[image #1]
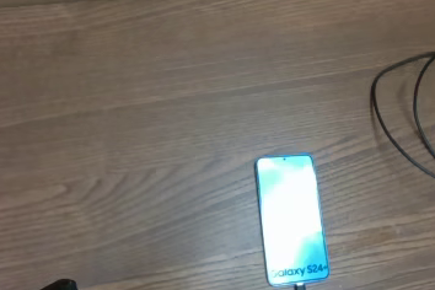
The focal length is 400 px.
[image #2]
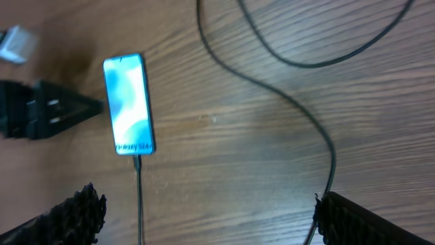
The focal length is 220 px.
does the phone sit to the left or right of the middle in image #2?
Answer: left
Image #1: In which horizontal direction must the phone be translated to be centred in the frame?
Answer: left
